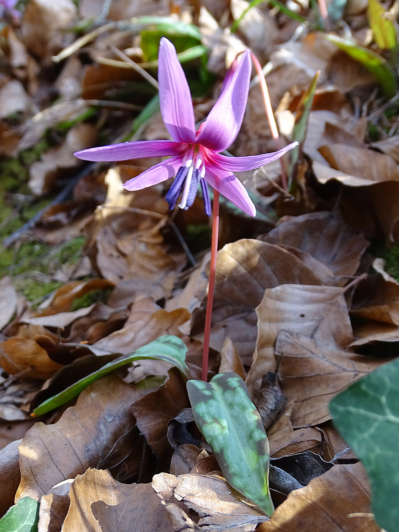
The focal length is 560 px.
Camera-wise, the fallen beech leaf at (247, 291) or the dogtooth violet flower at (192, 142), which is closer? the dogtooth violet flower
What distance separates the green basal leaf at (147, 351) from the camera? approx. 18.7 cm
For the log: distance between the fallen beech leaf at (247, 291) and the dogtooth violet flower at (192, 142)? approx. 6.6 cm
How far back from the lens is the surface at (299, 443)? approx. 16.5 cm
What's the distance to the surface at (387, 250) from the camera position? approx. 22.7 cm
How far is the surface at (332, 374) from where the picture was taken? approx. 17.8 cm
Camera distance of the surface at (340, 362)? approx. 18.2 cm
